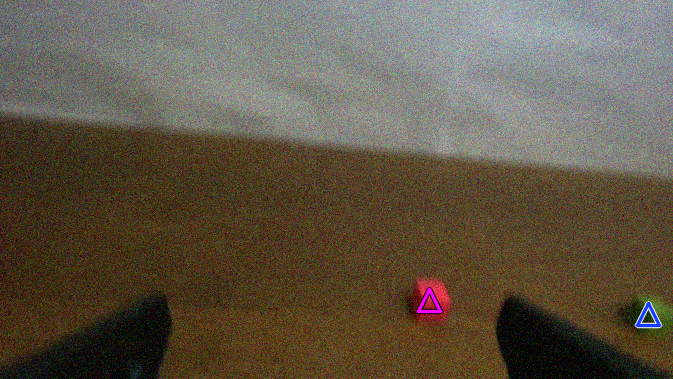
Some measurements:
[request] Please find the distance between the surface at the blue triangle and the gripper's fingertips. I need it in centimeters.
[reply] 39.8
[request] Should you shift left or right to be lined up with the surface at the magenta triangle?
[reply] right
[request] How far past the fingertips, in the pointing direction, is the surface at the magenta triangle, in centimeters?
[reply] 16.2
